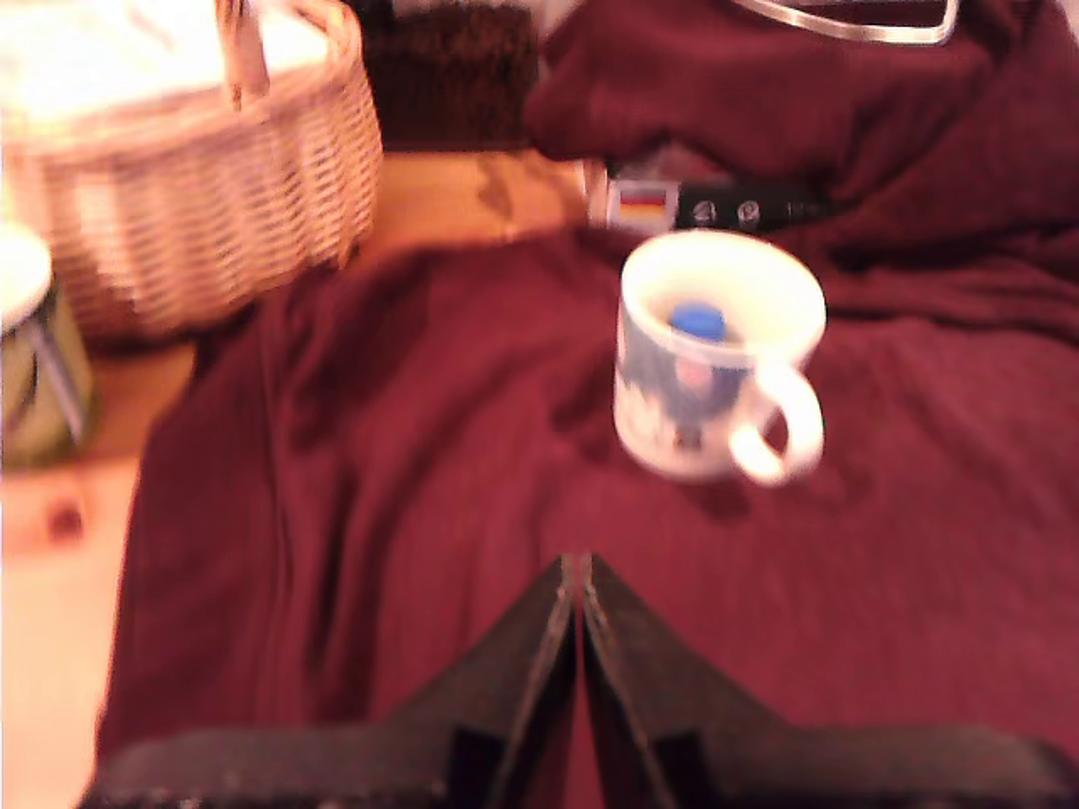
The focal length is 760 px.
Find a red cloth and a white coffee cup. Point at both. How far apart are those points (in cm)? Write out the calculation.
Red cloth: at (380, 459), depth ≈ 32.9 cm
White coffee cup: at (717, 395), depth ≈ 30.3 cm
Difference across the image ≈ 14.3 cm
Depth difference = 32.9 - 30.3 = 2.6 cm
Distance = √(difference across the image² + depth difference²) = √(14.3² + 2.6²) = 14.5 cm
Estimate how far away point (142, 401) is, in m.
0.36
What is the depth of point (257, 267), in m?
0.37
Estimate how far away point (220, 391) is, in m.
0.33
